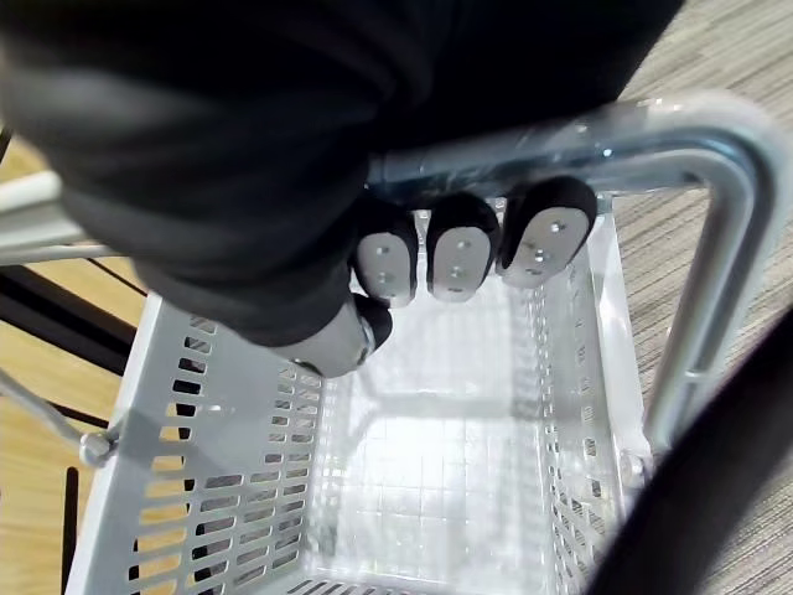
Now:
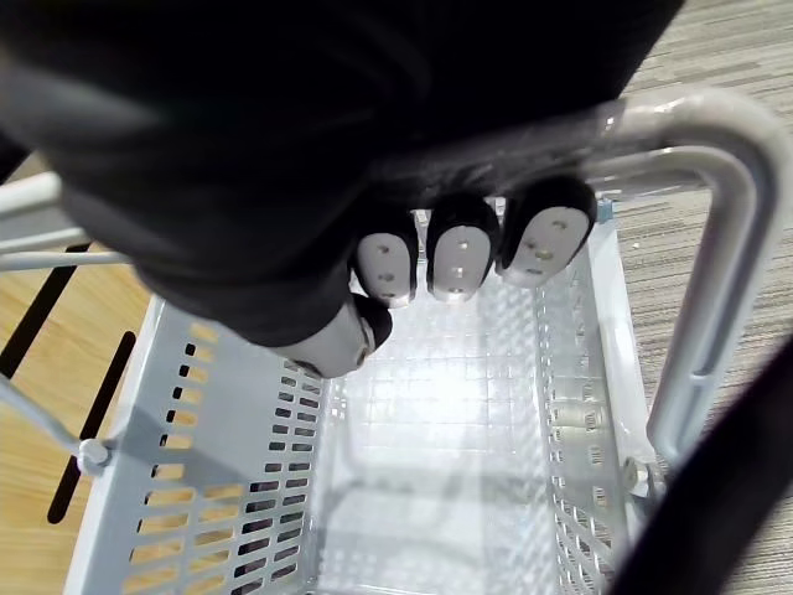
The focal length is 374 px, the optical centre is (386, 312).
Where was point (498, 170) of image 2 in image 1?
on the gripper
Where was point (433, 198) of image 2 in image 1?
on the gripper
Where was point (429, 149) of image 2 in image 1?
on the gripper
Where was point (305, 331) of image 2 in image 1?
on the gripper
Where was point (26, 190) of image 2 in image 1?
on the gripper
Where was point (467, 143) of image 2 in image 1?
on the gripper
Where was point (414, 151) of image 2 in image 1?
on the gripper
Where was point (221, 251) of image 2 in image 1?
on the gripper
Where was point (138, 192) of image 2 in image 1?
on the gripper
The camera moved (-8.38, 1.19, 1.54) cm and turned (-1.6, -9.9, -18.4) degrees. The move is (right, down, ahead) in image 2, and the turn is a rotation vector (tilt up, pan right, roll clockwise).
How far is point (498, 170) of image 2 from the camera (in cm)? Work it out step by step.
Match in image 1: it moves with the camera, so can't triangulate
Estimated depth ≈ 7.0 cm
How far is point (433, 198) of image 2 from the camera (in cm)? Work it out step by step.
Match in image 1: it moves with the camera, so can't triangulate
Estimated depth ≈ 8.0 cm
